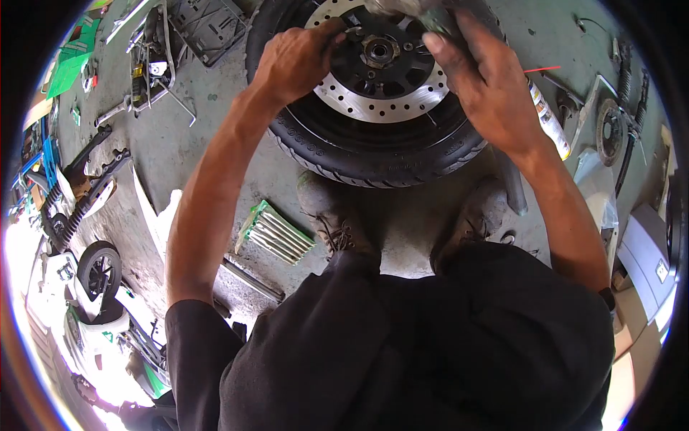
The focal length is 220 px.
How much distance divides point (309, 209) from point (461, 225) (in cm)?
32.3

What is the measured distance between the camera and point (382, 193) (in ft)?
1.499

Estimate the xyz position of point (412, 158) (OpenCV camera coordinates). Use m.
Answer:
(0.103, -0.103, 0.325)

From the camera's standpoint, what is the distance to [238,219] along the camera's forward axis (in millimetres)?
549

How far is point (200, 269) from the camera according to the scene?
200 millimetres

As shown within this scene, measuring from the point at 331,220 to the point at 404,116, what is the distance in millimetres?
244

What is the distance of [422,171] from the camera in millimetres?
332

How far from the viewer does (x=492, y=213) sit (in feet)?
1.285

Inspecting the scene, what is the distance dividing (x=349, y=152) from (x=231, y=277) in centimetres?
63.4

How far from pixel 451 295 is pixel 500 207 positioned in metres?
0.279

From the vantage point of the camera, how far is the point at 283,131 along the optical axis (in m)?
0.315

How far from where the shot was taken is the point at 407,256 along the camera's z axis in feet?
1.831

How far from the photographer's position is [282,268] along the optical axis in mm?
633

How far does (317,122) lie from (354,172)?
0.100 metres

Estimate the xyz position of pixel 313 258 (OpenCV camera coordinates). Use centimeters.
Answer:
(-9.1, 9.3, 58.9)

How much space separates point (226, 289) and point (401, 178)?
30.11 inches

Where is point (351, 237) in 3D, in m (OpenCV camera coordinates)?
(0.007, 0.026, 0.428)

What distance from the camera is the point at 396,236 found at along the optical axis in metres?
0.526
